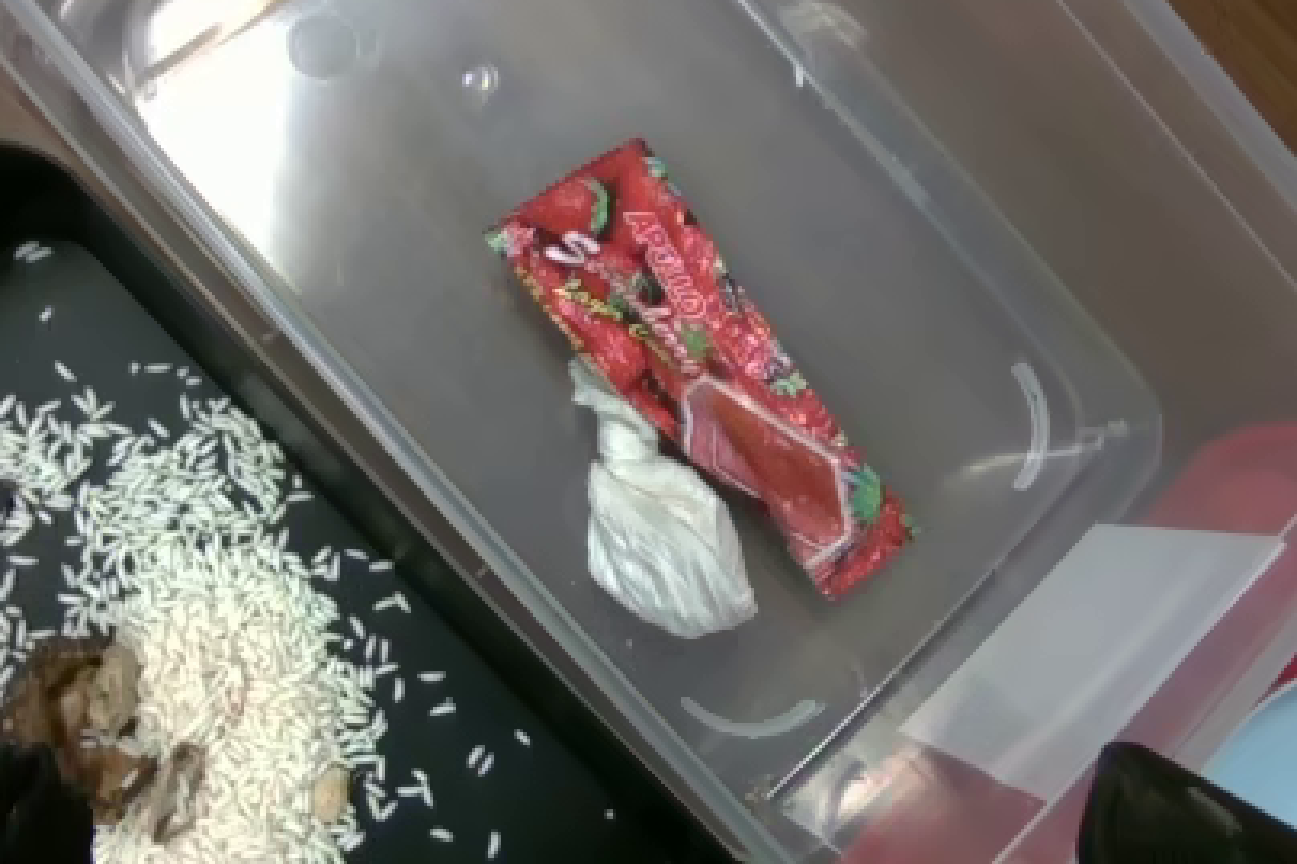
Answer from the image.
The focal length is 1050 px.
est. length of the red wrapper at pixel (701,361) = 13.6 centimeters
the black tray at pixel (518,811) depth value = 27.7 centimeters
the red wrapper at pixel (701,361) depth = 28.0 centimeters
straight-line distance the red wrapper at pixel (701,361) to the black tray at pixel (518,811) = 13.0 centimeters
